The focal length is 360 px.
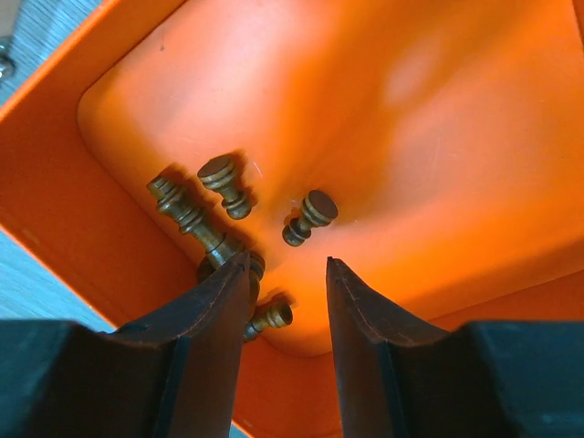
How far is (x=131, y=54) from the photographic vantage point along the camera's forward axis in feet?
0.44

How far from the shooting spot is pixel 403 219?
161mm

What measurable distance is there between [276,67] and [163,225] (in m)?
0.09

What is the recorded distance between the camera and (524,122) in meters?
0.13

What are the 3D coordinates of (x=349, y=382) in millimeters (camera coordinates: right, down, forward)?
(14, 41, 89)

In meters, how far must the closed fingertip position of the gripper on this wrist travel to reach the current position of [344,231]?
0.03

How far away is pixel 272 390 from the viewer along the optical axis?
0.636 ft

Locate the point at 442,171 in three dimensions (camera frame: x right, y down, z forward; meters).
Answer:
(0.061, -0.020, 0.147)

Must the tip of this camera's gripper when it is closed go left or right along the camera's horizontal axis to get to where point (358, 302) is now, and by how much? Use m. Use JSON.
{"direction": "right", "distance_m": 0.020}

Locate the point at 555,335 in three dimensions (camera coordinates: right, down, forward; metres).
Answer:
(0.025, 0.011, 0.034)

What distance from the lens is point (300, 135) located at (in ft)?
0.48

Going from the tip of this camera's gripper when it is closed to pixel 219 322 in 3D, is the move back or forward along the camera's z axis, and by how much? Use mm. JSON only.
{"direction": "back", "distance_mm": 59}

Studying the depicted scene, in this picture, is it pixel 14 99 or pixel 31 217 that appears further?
pixel 31 217

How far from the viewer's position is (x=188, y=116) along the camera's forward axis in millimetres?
145

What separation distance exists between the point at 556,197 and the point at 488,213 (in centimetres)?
2.6

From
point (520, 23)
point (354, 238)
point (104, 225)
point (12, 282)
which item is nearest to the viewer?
point (520, 23)

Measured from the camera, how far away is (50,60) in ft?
0.28

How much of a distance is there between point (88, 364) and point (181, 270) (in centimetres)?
14.0

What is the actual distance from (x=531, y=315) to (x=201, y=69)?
0.580ft

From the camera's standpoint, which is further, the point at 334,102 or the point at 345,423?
the point at 334,102

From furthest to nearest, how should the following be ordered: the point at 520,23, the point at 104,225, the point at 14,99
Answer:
the point at 104,225, the point at 520,23, the point at 14,99

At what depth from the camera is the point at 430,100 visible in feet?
0.43

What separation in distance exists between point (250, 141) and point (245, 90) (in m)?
0.02

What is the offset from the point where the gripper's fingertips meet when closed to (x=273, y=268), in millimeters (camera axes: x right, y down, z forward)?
(-7, 8, 34)

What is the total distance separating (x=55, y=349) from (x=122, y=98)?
13.5 cm

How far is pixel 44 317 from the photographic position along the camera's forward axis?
0.23 metres

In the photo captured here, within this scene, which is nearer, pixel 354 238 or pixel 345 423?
pixel 345 423
